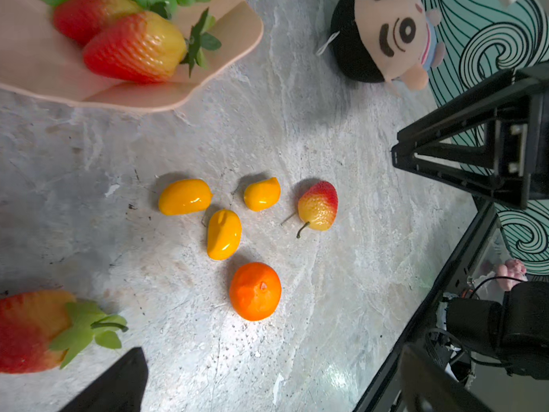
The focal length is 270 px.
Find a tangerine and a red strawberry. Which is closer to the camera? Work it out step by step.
Tangerine: at (254, 287), depth ≈ 20.3 cm
Red strawberry: at (91, 12), depth ≈ 16.8 cm
Comparison: 16.8 < 20.3
Answer: red strawberry
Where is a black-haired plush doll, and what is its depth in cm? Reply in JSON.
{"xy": [383, 45], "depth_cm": 28.3}
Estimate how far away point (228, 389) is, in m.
0.210
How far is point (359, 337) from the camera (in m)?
0.292
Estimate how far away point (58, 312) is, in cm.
14.2
